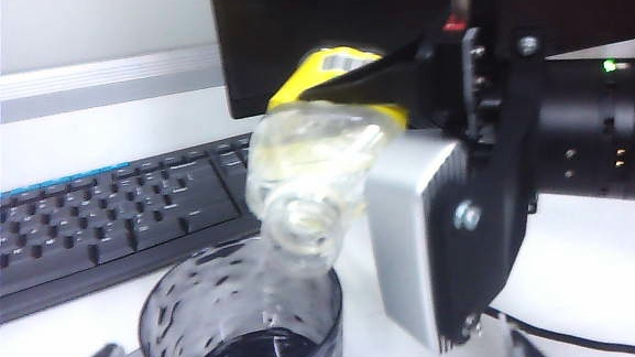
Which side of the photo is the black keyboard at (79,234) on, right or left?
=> left
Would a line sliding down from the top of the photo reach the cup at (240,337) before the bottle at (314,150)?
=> no
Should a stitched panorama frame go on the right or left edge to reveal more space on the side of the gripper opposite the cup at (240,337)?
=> right
